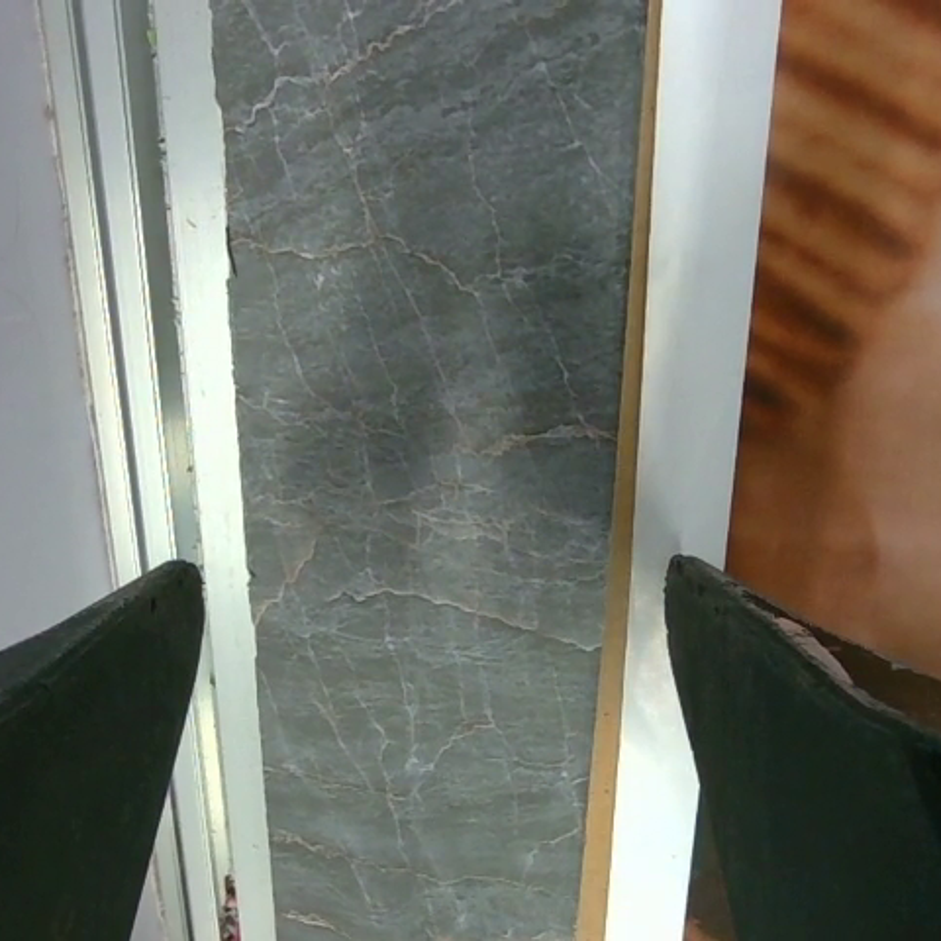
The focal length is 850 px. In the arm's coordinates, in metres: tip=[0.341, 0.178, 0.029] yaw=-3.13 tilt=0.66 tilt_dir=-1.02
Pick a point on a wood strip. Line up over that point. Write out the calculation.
Wood strip: pixel (610, 675)
Where the gripper would land: (469, 538)
Gap right in the picture ≈ 0.029 m
Gap up in the picture ≈ -0.024 m
Picture right, in the arm's axes = (cos(yaw), sin(yaw)) = (cos(-3.13), sin(-3.13)) = (-1.000, -0.012)
Picture up, in the arm's axes = (-sin(yaw), cos(yaw)) = (0.012, -1.000)
Move = gap right × picture right + gap up × picture up = 0.029 × (-1.000, -0.012) + (-0.024) × (0.012, -1.000) = (-0.029, 0.024) m
New position = tip + move = (0.341, 0.178) + (-0.029, 0.024) = (0.312, 0.202) m
Distance to move = √((-0.029)² + 0.024²) = 0.038 m
Lined up to begin with (within 0.02 m)? 0.038 ≥ 0.02, so no
